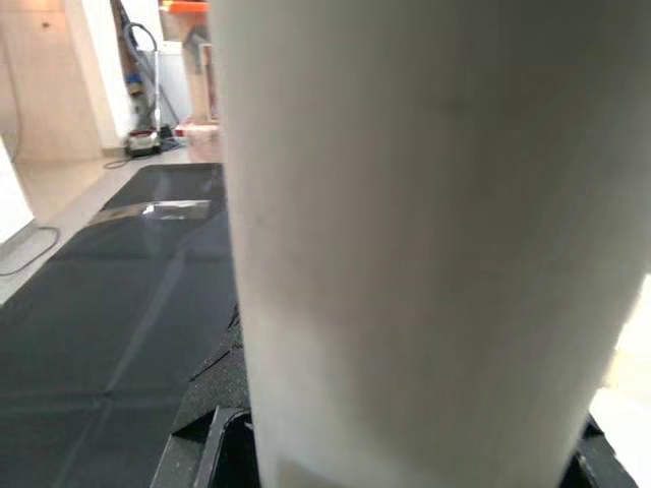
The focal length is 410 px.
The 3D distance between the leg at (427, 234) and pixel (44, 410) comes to 0.363 meters.
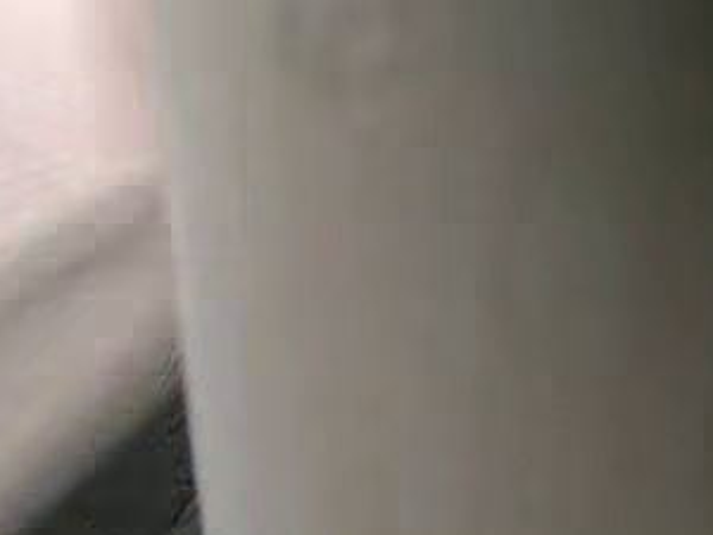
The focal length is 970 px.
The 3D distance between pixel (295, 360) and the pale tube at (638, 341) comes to 0.019 meters.
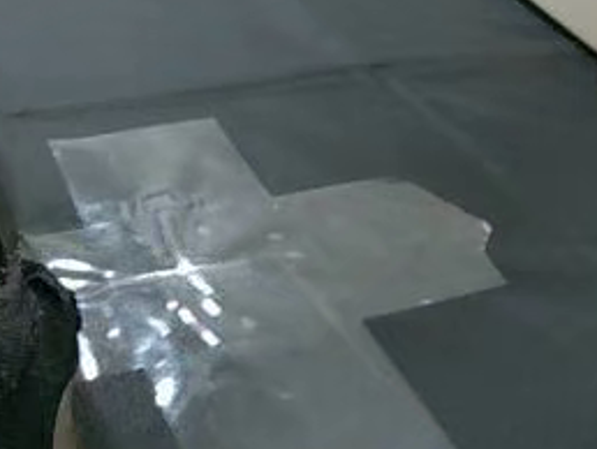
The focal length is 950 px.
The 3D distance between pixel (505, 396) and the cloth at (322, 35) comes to 0.202 meters.
